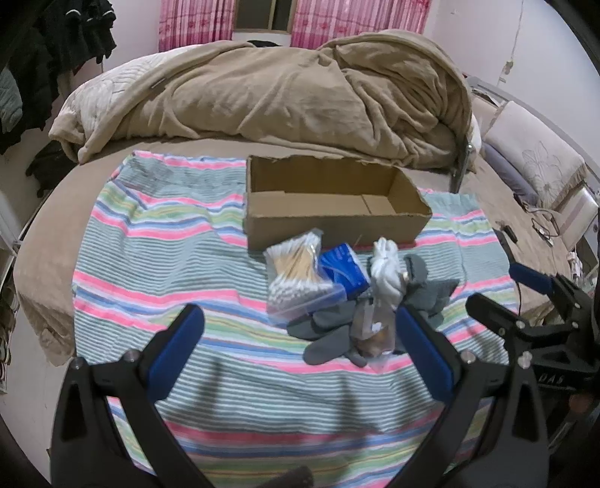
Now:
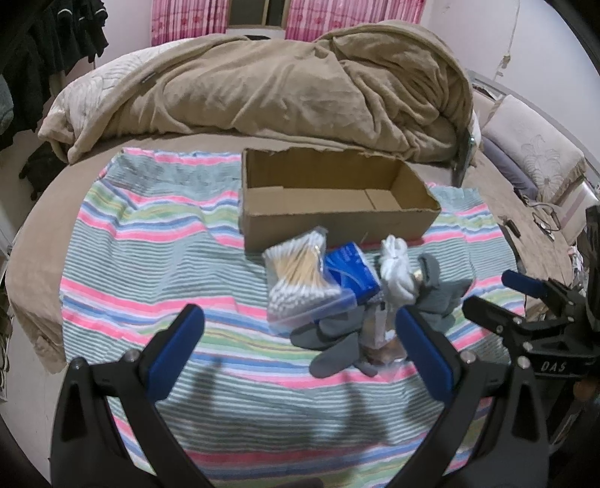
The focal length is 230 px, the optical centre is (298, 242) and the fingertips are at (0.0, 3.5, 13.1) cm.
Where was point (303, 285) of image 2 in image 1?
[299, 280]
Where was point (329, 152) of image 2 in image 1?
[328, 160]
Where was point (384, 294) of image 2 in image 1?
[373, 290]
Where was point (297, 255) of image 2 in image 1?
[295, 253]
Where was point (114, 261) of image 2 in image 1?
[126, 256]
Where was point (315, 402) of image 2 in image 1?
[307, 385]
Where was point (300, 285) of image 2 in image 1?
[297, 280]
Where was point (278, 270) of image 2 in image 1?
[277, 267]
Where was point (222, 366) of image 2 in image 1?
[225, 350]
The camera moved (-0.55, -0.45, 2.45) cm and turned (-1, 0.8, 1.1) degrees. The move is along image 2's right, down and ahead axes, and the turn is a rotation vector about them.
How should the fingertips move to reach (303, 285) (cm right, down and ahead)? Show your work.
Same point in image 1: (299, 280)
Lens distortion: small
Without the rotation = (299, 280) rotated by (1, -0.8, -1.1) degrees = (296, 276)
Disparity in y = 276 − 285 = -9 px, too small to triangulate
Depth ≈ 20.2 cm
Right of the camera = (x − centre x) × depth / focal length = (303 − 298) × 20.2 / 230 = 0.4 cm
Down from the camera = (y − centre y) × depth / focal length = (285 − 242) × 20.2 / 230 = 3.8 cm
Offset = (right, down, depth) − fingertips = (0.4, 3.8, 20.2) − (0.0, 3.5, 13.1) = (0.4, 0.3, 7.1) cm
Would the fingertips close on that exact spot? no
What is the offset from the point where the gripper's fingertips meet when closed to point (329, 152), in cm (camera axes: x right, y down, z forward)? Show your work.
Same point in image 1: (328, 160)
Lens distortion: small
Without the rotation = (328, 160) rotated by (1, -0.8, -1.1) degrees = (323, 155)
Disparity in x = 323 − 329 = -6 px, too small to triangulate
Depth ≈ 30.5 cm
Right of the camera ≈ 4.3 cm
Down from the camera ≈ -12.7 cm
Offset = (right, down, depth) − fingertips = (4.3, -12.7, 30.5) − (0.0, 3.5, 13.1) = (4.3, -16.2, 17.4) cm
Would the fingertips close on that exact spot? no
